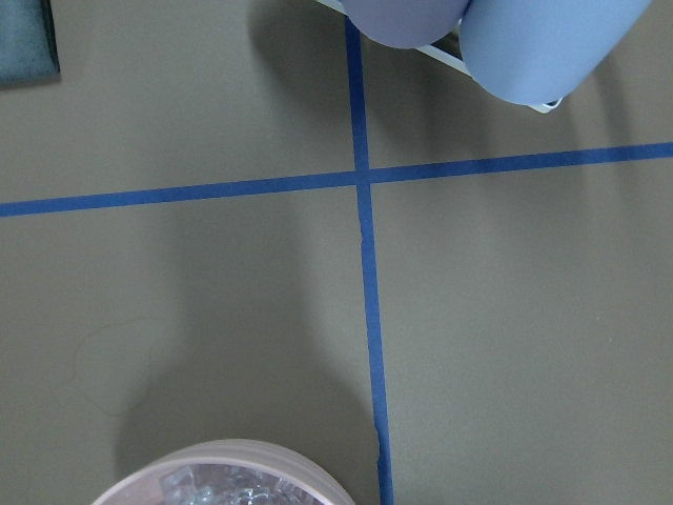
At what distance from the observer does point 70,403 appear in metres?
0.373

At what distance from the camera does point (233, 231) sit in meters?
0.356

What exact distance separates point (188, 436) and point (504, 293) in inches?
10.10

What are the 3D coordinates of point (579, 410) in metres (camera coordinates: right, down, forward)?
(0.172, 0.114, 0.345)

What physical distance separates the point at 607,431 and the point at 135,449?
0.348 metres

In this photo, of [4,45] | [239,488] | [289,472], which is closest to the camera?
[289,472]

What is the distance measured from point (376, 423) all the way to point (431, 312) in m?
0.091

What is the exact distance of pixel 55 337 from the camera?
371mm

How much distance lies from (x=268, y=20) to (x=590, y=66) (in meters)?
0.215

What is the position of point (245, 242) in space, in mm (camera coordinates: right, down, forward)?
(-68, -6, 356)

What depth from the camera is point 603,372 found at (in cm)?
34.2

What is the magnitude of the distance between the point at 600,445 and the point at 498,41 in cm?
28.5

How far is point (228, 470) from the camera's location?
0.328m

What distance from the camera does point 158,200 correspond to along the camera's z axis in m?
0.359

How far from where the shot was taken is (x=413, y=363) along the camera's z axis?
0.352 metres

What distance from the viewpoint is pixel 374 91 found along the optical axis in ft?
1.125

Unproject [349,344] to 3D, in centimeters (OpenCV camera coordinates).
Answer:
(0.9, 6.8, 35.5)

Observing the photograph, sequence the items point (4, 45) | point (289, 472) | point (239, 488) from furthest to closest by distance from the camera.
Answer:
point (4, 45), point (239, 488), point (289, 472)

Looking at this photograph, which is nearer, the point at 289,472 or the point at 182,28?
the point at 289,472

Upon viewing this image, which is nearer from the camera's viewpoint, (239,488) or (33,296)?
(239,488)

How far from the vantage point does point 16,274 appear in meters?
0.370

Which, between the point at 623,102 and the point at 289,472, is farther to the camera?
the point at 623,102

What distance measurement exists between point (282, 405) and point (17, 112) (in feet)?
0.971
